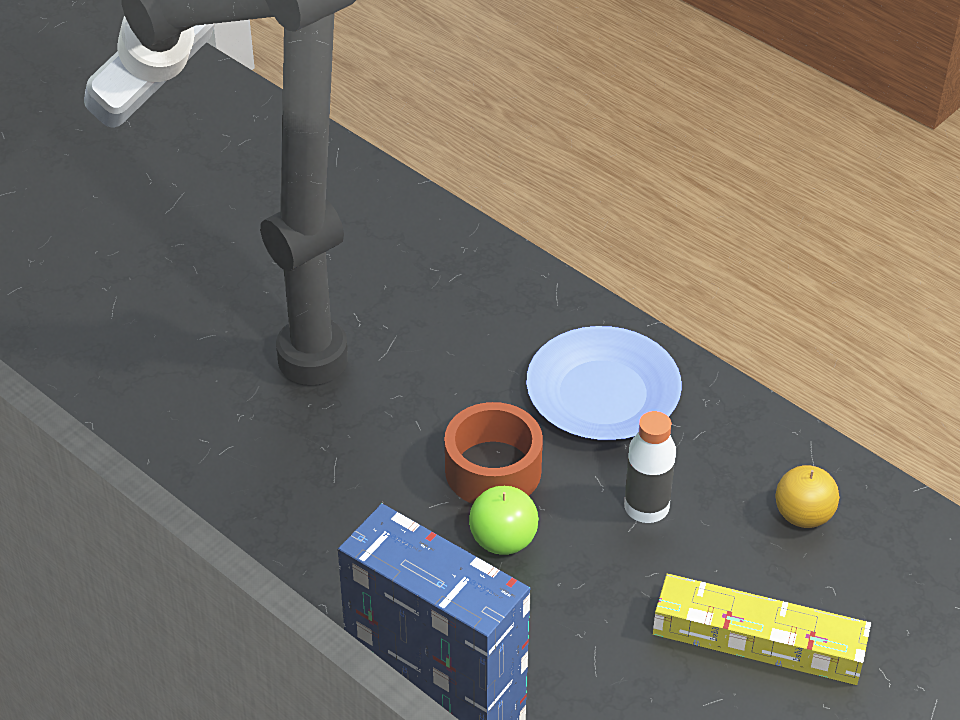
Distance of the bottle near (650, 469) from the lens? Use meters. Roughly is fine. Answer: About 1.8 m
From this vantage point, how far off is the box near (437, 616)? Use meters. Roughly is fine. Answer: About 1.6 m
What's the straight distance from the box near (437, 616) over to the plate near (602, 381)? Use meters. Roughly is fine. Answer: About 0.5 m
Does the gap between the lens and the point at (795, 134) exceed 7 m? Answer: No
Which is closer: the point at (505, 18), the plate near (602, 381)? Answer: The plate near (602, 381)
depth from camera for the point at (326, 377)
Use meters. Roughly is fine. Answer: About 2.0 m
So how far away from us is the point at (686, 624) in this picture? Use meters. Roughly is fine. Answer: About 1.8 m
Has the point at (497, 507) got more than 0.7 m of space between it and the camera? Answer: Yes
